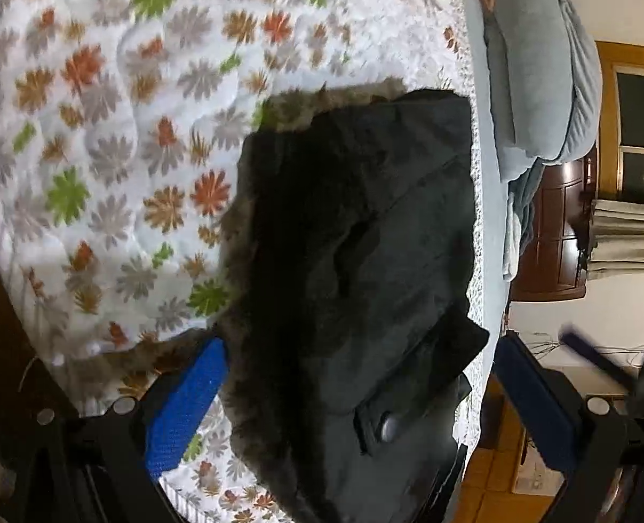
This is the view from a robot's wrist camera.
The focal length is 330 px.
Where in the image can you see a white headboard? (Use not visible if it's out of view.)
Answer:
not visible
